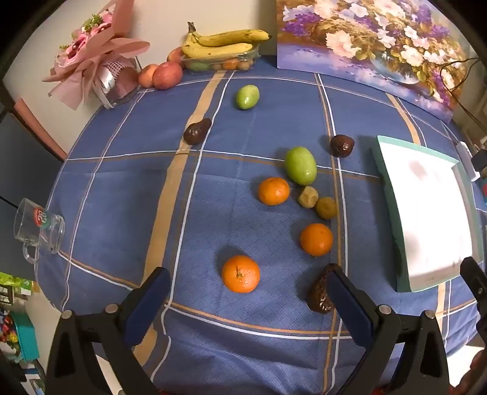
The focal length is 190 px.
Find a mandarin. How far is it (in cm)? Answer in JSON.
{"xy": [240, 273], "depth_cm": 16.8}
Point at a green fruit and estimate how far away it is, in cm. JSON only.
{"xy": [300, 163], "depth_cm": 20.2}
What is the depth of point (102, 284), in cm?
19.7
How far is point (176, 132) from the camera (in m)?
0.28
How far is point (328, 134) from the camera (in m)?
0.25
